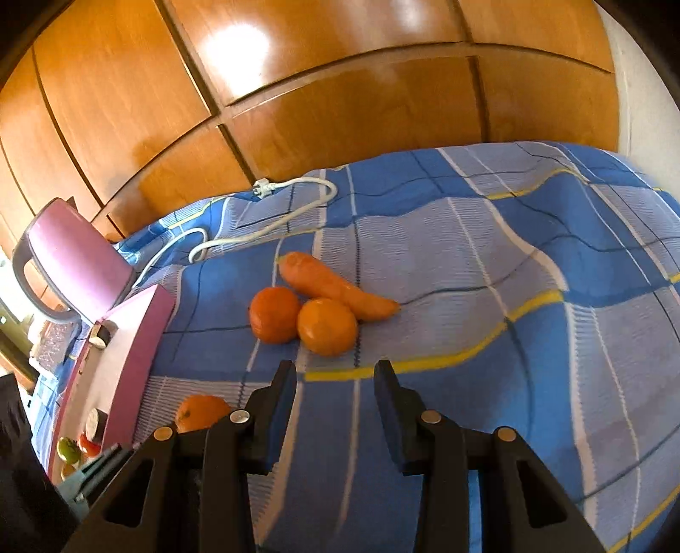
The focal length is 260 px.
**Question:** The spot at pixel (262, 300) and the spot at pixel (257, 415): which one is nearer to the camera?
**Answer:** That would be the spot at pixel (257, 415).

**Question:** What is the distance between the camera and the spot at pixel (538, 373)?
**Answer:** Roughly 8.6 centimetres from the viewpoint.

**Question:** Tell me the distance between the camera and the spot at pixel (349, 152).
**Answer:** I'd estimate 35.1 centimetres.

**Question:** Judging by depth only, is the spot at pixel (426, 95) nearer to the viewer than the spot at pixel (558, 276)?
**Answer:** no

